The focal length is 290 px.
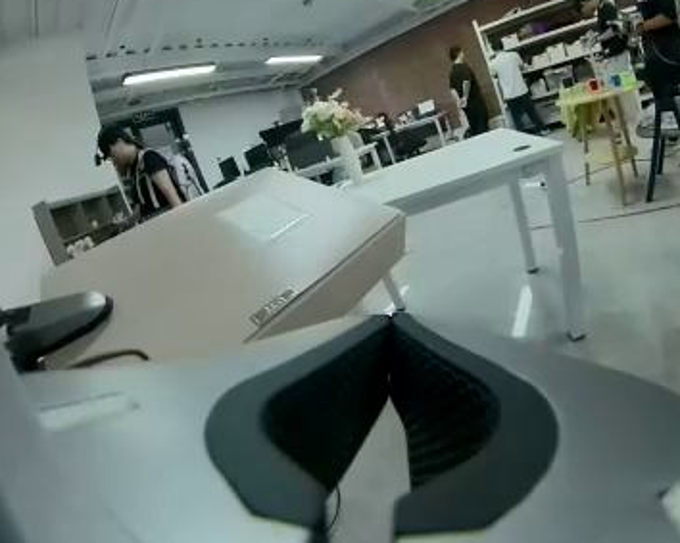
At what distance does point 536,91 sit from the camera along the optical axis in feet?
10.511

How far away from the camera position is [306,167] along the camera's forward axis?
350.7 centimetres

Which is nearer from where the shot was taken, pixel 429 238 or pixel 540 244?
pixel 540 244

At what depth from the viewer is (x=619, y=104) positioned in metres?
1.194

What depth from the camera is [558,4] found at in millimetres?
2293

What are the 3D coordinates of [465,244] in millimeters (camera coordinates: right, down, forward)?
(876, -159, 1927)

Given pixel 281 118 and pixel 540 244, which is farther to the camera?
pixel 281 118

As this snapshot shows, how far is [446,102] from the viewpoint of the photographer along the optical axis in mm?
4610

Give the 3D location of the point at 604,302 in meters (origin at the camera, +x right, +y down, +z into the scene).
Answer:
(1.088, 0.211, 0.967)

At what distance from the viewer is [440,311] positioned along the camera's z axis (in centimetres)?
147.8

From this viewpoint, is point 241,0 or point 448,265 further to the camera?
point 241,0

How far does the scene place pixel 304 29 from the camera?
384.4 centimetres

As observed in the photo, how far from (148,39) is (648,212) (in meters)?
5.166

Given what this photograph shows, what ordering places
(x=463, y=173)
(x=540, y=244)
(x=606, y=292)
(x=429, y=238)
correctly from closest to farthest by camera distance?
(x=463, y=173)
(x=606, y=292)
(x=540, y=244)
(x=429, y=238)

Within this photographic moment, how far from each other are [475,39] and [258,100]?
4.725 metres

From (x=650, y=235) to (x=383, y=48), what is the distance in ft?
19.116

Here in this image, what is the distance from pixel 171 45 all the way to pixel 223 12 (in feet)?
3.015

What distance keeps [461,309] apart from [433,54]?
205.78 inches

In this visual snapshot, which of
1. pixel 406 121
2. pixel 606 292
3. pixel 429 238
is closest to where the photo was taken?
pixel 606 292

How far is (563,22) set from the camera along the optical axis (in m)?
2.495

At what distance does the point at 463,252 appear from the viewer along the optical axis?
73.23 inches

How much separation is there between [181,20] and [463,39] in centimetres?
463.0

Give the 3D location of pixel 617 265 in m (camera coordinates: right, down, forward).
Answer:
(1.315, 0.070, 1.054)
